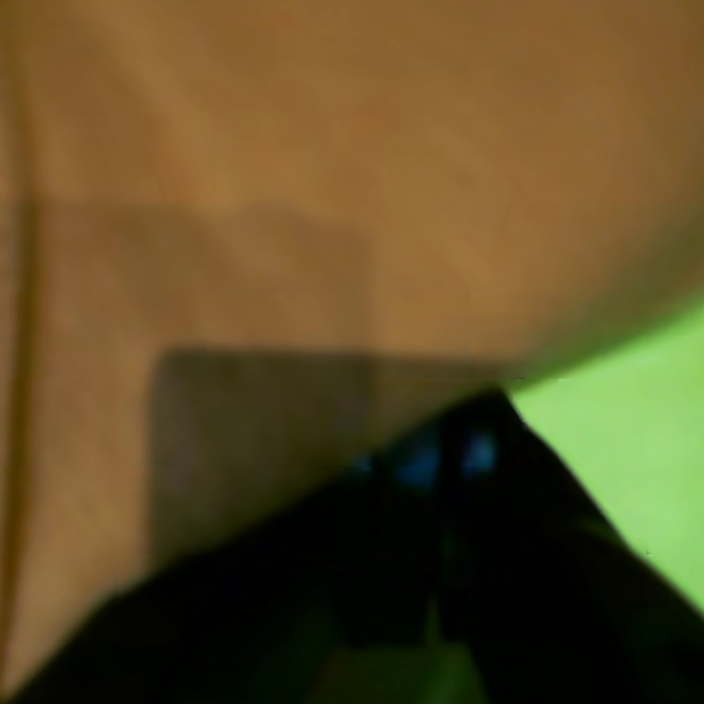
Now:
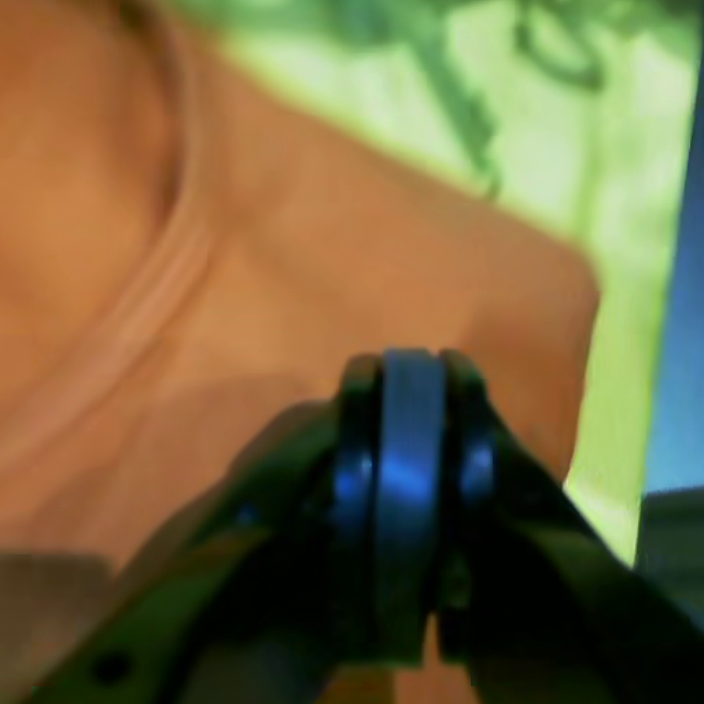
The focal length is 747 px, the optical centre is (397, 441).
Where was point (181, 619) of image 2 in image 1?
on the gripper
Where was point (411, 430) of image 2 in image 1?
moved
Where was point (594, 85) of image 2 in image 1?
out of view
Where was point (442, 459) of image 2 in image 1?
on the gripper
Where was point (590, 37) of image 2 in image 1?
out of view
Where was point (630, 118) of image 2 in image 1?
out of view
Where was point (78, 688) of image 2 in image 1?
on the gripper
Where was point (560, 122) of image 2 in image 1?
out of view
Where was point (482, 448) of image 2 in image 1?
on the gripper
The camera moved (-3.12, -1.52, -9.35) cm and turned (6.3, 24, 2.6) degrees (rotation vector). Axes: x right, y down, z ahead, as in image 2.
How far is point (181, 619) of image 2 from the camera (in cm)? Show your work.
Same point in image 1: it moves with the camera, so can't triangulate
Depth by eye ≈ 6.9 cm
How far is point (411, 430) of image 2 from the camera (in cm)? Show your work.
Same point in image 1: it moved, so can't triangulate
Depth by eye ≈ 9.9 cm
